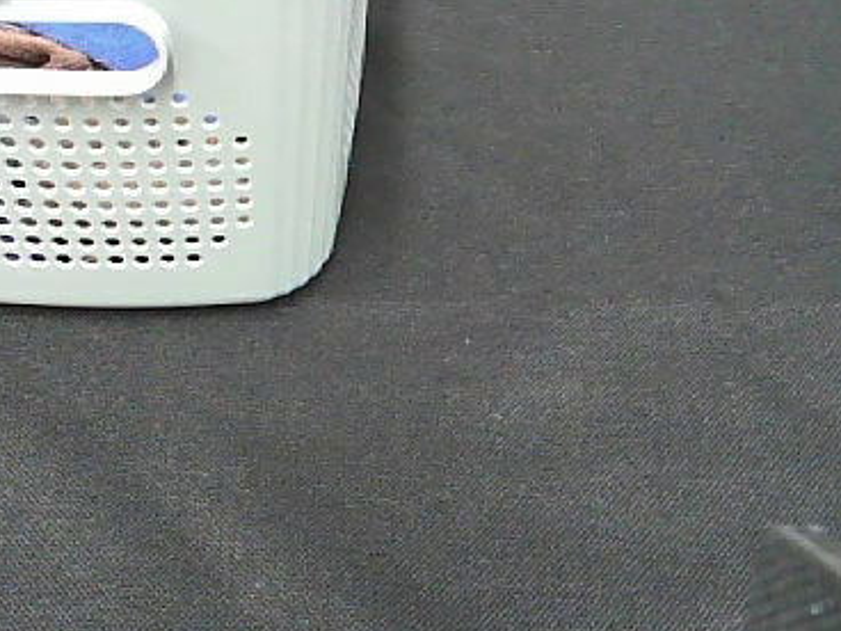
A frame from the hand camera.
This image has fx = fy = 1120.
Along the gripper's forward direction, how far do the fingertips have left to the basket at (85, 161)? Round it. 30 cm
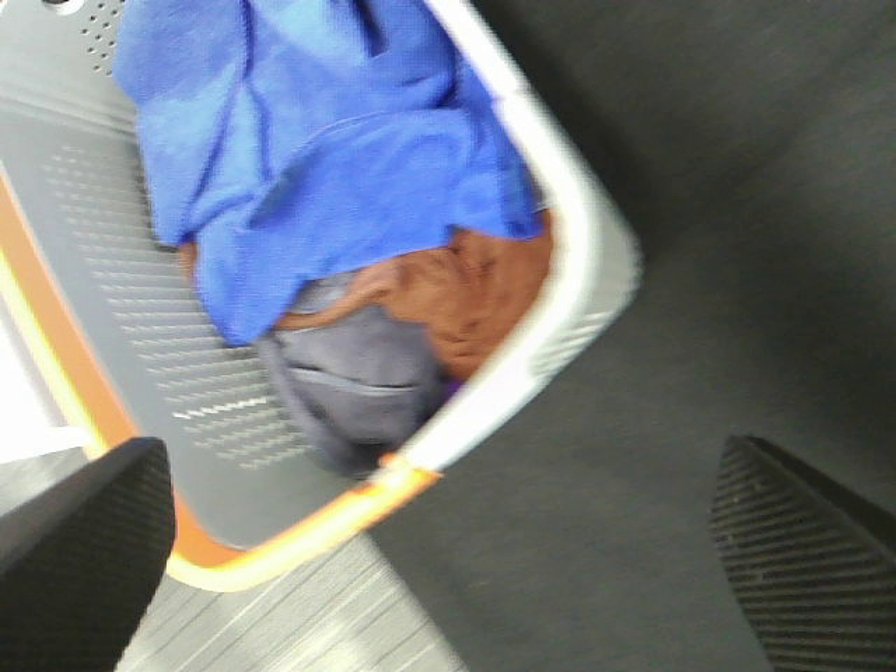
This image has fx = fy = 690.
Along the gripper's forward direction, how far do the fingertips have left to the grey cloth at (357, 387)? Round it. 27 cm
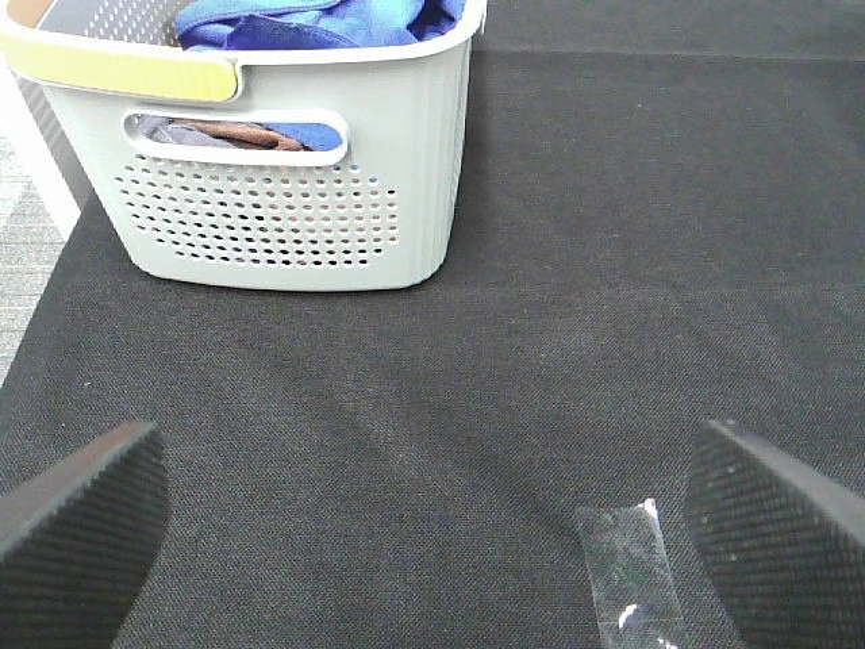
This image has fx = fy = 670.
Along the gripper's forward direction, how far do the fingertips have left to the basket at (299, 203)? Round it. 29 cm
